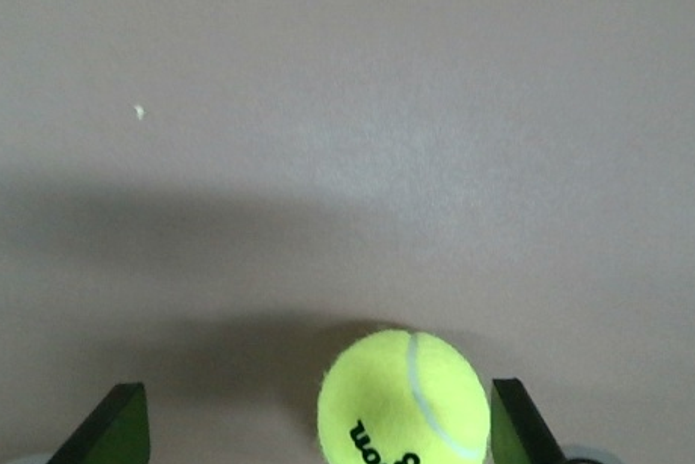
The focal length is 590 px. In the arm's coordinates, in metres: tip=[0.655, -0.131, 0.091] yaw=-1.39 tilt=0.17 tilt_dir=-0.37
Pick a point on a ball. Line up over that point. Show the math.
Ball: pixel (404, 408)
Where the gripper would land: (313, 326)
Gap right in the image ≈ 0.030 m
Gap up in the image ≈ -0.019 m
Image right, in the arm's axes = (cos(yaw), sin(yaw)) = (cos(-1.39), sin(-1.39)) = (0.180, -0.984)
Image up, in the arm's axes = (-sin(yaw), cos(yaw)) = (0.984, 0.180)
Move = gap right × image right + gap up × image up = 0.030 × (0.180, -0.984) + (-0.019) × (0.984, 0.180) = (-0.013, -0.033) m
New position = tip + move = (0.655, -0.131) + (-0.013, -0.033) = (0.642, -0.164) m
Distance to move = √((-0.013)² + (-0.033)²) = 0.035 m
Lined up to begin with (within 0.02 m)? 0.035 ≥ 0.02, so no
